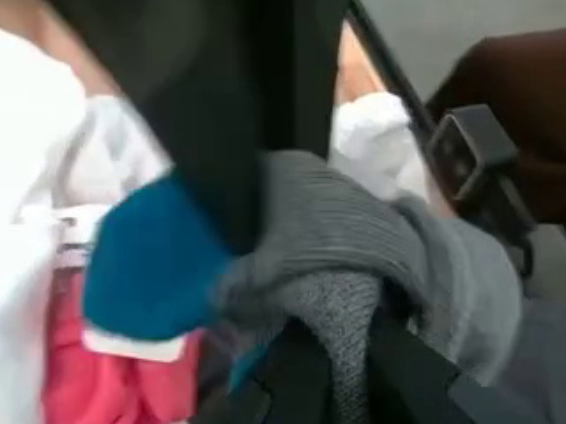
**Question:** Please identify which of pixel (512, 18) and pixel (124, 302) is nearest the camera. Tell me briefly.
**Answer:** Pixel (124, 302), it seems.

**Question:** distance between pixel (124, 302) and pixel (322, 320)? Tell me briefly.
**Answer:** Somewhere around 5.3 centimetres.

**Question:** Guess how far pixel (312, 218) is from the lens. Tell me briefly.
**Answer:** About 10.5 centimetres from the camera.

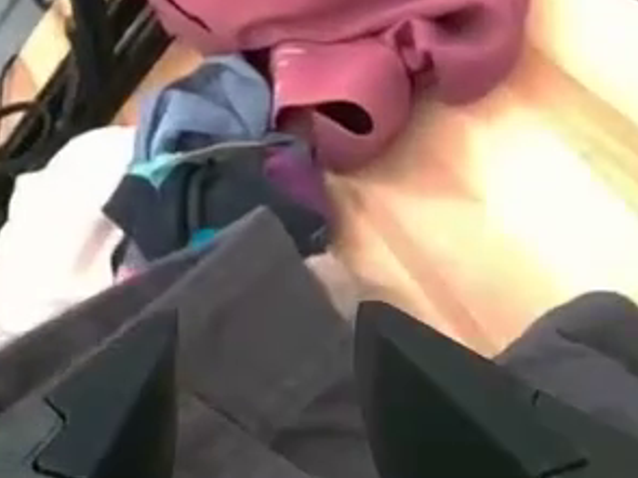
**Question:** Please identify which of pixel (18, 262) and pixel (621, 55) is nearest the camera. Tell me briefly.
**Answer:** Pixel (621, 55), it seems.

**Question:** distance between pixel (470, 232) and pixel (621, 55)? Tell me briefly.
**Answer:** Somewhere around 9.1 centimetres.

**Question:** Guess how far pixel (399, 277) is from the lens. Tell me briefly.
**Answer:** About 32.5 centimetres from the camera.

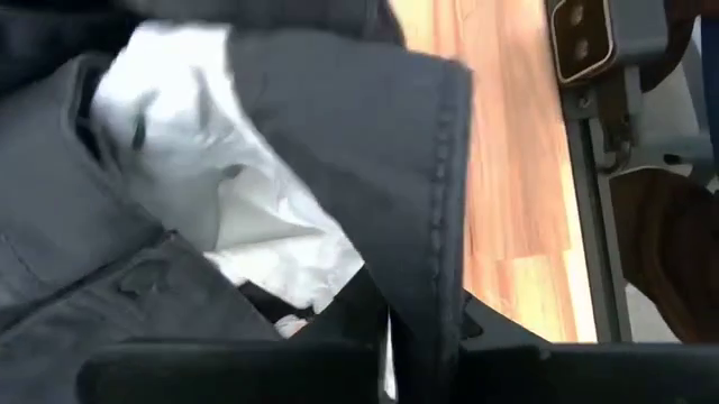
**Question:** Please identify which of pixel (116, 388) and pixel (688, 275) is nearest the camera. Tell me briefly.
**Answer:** Pixel (116, 388), it seems.

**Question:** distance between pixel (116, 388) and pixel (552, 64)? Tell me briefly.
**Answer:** Somewhere around 25.7 centimetres.

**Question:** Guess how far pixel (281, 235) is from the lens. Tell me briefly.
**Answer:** About 18.8 centimetres from the camera.

